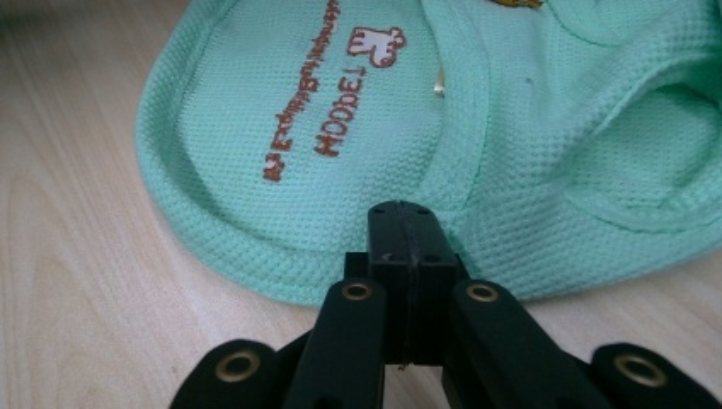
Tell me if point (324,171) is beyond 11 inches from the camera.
nope

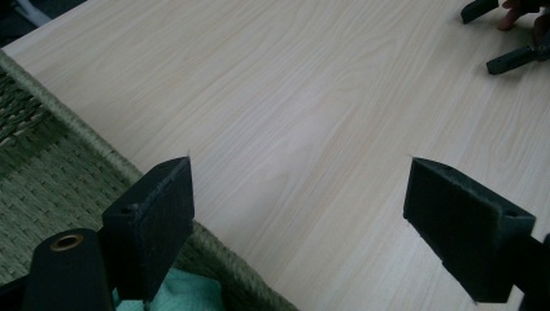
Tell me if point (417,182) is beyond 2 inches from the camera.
yep

